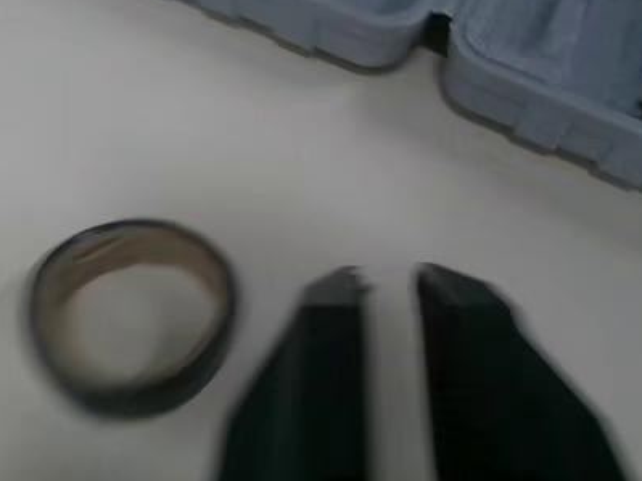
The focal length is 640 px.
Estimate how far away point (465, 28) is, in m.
0.19
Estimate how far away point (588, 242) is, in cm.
16.7
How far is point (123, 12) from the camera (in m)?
0.20
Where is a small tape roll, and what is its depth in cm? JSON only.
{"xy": [102, 250], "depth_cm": 14.1}
